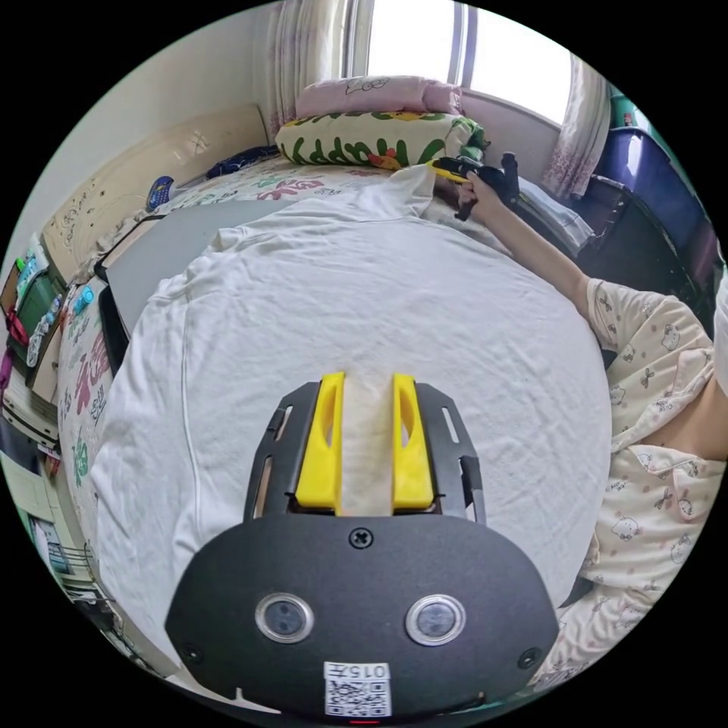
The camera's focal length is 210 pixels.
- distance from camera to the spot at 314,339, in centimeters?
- about 37.6 centimeters
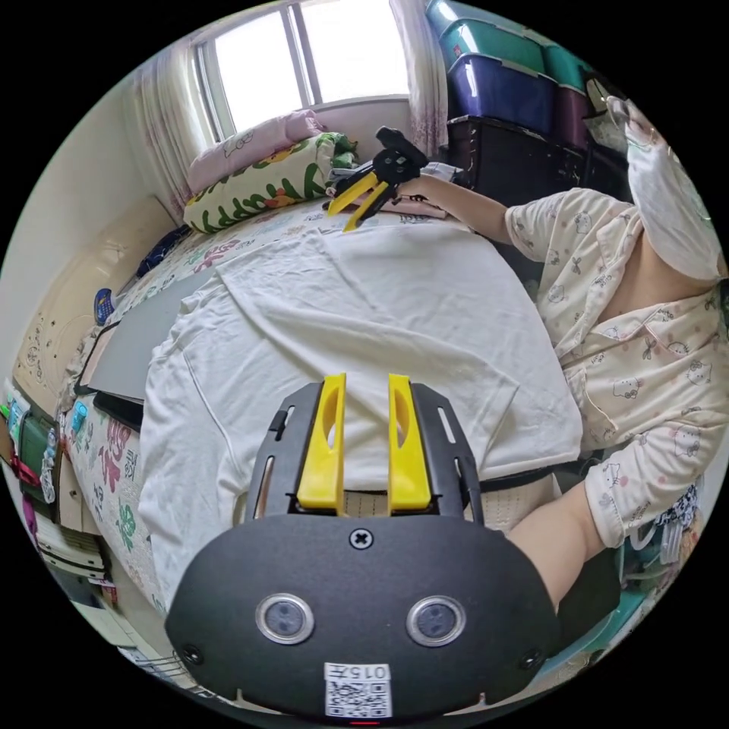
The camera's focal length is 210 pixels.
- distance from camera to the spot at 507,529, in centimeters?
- about 29.3 centimeters
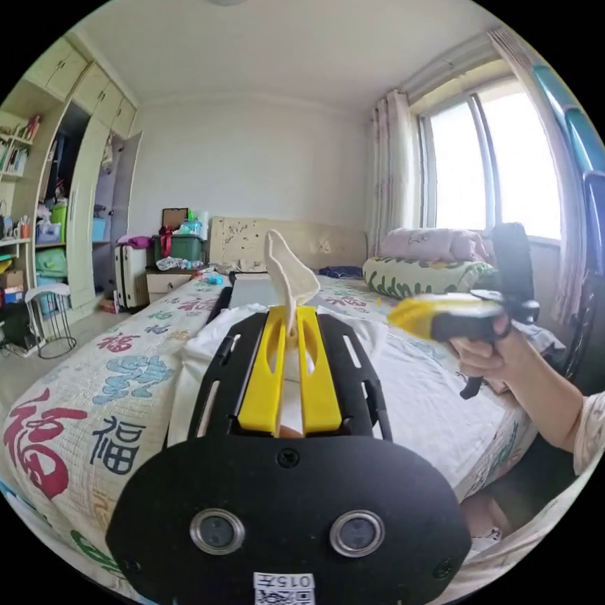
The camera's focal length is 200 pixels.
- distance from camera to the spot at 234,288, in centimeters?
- about 215.8 centimeters
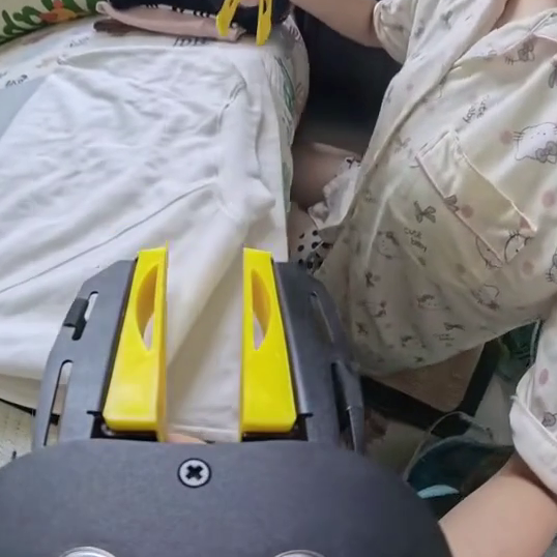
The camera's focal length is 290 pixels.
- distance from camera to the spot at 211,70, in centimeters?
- about 64.0 centimeters
